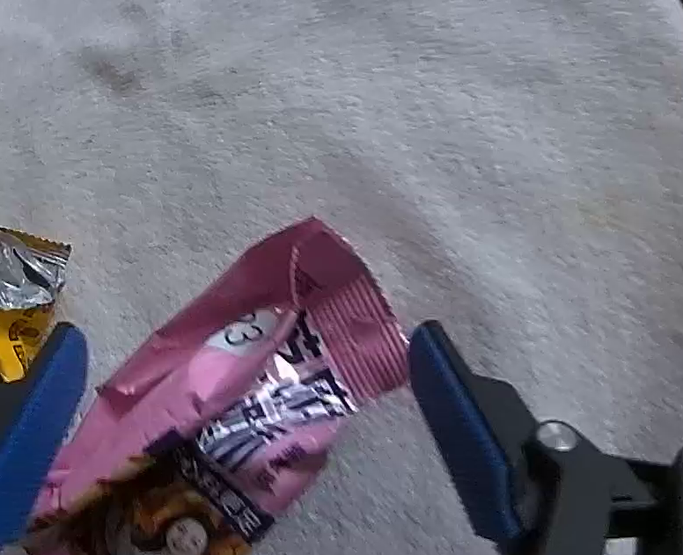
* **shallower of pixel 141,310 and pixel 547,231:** pixel 547,231
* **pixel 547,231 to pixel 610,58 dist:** 6.5 centimeters
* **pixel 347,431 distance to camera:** 16.4 centimeters
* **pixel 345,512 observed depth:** 16.1 centimeters
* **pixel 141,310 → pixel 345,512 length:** 10.0 centimeters
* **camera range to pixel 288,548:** 16.3 centimeters
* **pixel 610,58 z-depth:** 15.7 centimeters
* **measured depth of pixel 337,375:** 14.9 centimeters
